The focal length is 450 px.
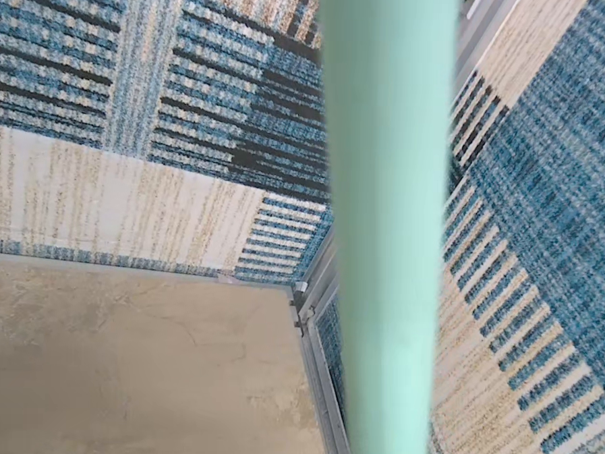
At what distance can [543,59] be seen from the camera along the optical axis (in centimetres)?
31.8

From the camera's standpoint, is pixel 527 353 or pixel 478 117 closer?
pixel 527 353

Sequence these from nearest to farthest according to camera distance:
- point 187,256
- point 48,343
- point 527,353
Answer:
point 527,353, point 48,343, point 187,256

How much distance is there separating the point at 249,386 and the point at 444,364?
0.610ft

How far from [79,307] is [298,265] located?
0.745 feet

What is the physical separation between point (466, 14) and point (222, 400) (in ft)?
1.21

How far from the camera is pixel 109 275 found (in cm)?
46.8

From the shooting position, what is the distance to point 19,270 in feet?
1.43

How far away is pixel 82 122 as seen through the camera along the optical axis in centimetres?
40.8

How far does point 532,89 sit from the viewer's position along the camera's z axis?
0.32m

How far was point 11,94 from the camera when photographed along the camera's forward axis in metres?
0.39

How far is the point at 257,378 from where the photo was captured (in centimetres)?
44.6

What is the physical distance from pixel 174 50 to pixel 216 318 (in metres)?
0.23

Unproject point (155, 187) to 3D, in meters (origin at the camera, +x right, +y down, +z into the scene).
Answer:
(-0.131, -0.031, 0.456)

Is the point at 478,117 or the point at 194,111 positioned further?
the point at 194,111

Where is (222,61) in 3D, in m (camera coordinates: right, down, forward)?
(-0.060, -0.122, 0.394)

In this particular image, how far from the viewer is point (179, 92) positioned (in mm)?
404

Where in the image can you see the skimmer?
(388, 148)
